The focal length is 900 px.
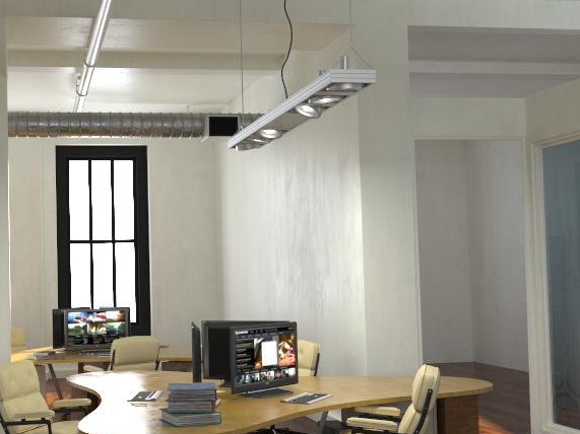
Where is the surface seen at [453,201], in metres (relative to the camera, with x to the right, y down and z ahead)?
(2.93, -0.28, 16.90)

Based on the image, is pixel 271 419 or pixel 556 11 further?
pixel 556 11

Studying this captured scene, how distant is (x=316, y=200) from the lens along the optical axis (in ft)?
33.9

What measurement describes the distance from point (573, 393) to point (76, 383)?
469cm

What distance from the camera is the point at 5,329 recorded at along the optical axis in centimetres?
831

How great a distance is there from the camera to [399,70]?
9.20 meters

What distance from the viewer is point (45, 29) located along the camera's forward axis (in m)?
8.67

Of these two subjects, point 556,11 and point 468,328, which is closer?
point 556,11

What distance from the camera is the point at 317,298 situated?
33.8 ft

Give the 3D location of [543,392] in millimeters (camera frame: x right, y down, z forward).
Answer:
(2491, 1754, 9295)

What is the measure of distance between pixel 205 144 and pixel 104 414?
9894mm

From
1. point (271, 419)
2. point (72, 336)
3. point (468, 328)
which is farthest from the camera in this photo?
point (468, 328)

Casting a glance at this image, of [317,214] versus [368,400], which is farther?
[317,214]

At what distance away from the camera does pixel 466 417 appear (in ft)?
24.2

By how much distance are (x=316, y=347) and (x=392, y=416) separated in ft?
7.14

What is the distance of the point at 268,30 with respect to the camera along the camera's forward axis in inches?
361

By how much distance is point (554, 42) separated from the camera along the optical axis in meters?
11.5

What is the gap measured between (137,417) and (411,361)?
12.3ft

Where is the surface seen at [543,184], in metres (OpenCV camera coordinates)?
(2.50, -0.32, 9.38)

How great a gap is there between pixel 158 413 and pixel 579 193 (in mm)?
4728

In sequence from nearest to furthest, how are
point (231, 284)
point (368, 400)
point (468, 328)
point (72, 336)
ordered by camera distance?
point (368, 400), point (72, 336), point (231, 284), point (468, 328)

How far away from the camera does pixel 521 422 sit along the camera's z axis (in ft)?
33.4

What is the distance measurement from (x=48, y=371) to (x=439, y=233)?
291 inches
